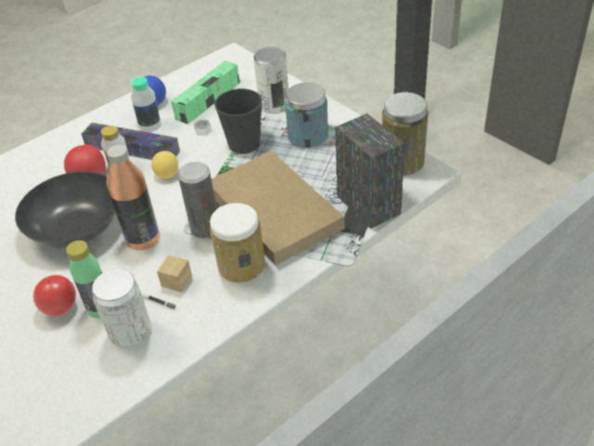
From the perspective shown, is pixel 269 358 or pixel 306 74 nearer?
pixel 269 358

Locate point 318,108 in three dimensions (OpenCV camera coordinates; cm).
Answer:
(4.1, -21.5, 133.9)

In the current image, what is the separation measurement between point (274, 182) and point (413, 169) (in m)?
0.26

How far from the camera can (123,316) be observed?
1024mm

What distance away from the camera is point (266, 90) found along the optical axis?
1.45 meters

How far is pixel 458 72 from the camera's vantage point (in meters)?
2.96

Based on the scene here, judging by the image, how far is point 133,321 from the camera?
1.04 meters

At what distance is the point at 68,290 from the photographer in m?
1.10

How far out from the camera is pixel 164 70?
10.214 feet

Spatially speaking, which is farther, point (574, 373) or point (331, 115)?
point (331, 115)

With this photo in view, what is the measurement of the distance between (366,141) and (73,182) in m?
0.55

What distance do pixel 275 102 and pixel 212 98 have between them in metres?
0.14

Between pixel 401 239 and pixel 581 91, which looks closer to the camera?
pixel 401 239

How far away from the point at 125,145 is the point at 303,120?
340 mm

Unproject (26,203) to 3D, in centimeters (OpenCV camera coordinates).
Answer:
(-47.9, -3.4, 126.4)

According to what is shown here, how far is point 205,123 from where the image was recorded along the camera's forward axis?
4.776ft

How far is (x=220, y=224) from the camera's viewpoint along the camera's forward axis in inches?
43.17
